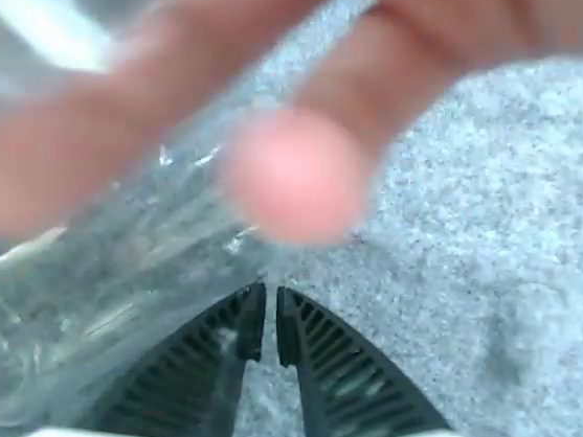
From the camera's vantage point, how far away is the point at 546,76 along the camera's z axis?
0.145 meters

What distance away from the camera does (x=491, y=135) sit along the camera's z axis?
0.467 feet

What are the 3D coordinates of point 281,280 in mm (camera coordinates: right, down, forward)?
(-3, 18, 135)

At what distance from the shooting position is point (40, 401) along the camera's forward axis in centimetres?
12.8

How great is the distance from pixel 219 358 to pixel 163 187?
58mm

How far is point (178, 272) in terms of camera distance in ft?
0.440

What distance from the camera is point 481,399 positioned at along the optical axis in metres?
0.133

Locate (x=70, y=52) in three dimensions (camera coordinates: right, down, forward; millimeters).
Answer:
(-65, -49, 140)

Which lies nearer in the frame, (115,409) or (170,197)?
(115,409)

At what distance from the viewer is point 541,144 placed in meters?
0.142

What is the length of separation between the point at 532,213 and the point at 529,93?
0.124ft

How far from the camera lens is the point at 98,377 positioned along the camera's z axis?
130 mm

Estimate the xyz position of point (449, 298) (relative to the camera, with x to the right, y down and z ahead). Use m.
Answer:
(0.046, 0.023, 0.136)

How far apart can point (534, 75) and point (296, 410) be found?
0.123 m

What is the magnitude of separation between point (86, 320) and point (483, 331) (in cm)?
11.1

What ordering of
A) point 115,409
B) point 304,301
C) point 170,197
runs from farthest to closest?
point 170,197
point 304,301
point 115,409

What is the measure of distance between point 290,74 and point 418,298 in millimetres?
76

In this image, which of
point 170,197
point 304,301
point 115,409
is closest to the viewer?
point 115,409

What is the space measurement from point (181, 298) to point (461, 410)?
0.084 m

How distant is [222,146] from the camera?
0.139 meters

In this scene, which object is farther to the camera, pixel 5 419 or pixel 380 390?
pixel 5 419

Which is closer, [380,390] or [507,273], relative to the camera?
[380,390]

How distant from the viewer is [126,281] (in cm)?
13.3
